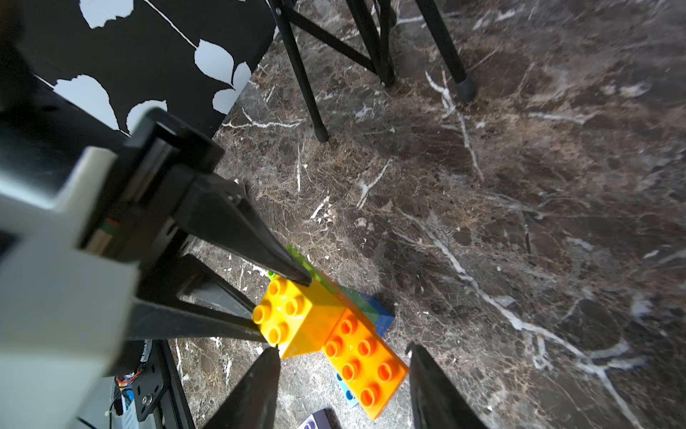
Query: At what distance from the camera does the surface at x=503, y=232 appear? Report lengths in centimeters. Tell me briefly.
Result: About 21.4 centimeters.
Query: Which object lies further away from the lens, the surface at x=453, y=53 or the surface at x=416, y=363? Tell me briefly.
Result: the surface at x=453, y=53
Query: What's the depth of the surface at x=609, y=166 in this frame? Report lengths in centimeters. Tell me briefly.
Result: Roughly 19.3 centimeters.
